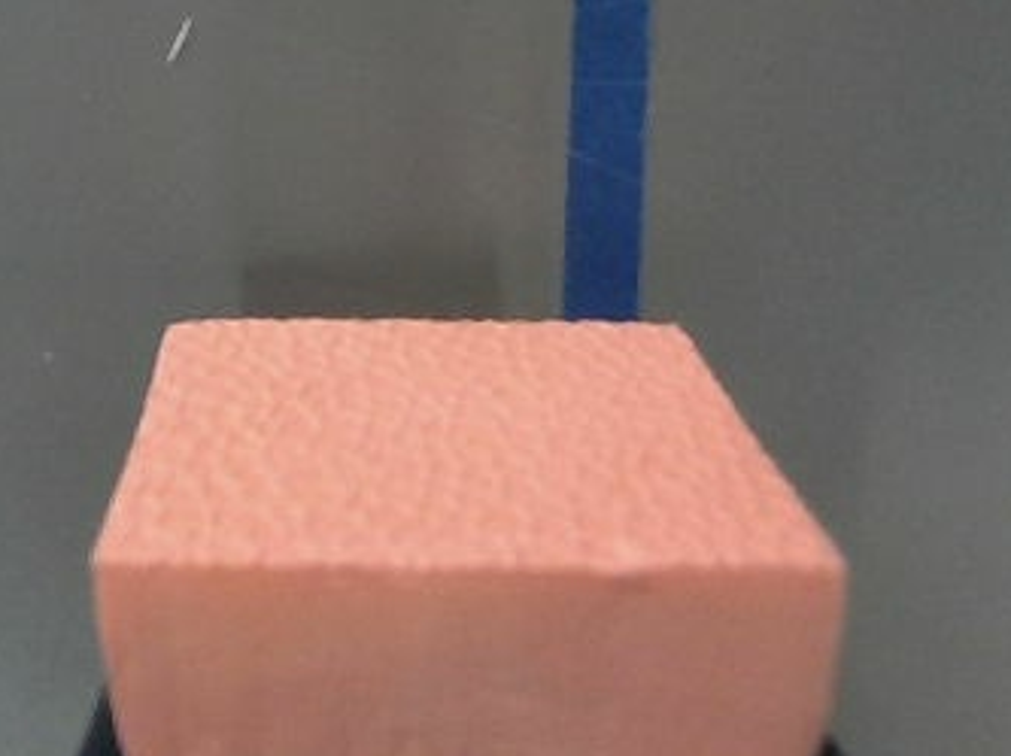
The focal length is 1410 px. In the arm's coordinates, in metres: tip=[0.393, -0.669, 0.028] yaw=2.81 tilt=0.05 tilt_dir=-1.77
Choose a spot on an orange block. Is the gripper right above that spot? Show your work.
Orange block: at (475, 599)
Going straight down, the gripper lands at: (433, 694)
Error right in the picture ≈ 0.001 m
Error up in the picture ≈ 0.027 m
Picture right, in the arm's axes = (cos(yaw), sin(yaw)) = (cos(2.81), sin(2.81)) = (-0.946, 0.326)
Picture up, in the arm's axes = (-sin(yaw), cos(yaw)) = (-0.326, -0.946)
Move = error right × picture right + error up × picture up = 0.001 × (-0.946, 0.326) + 0.027 × (-0.326, -0.946) = (-0.010, -0.025) m
New position = tip + move = (0.393, -0.669) + (-0.010, -0.025) = (0.383, -0.694) m
Length of the move = √((-0.010)² + (-0.025)²) = 0.027 m
Lined up (within 0.02 m)? 0.027 ≥ 0.02, so no
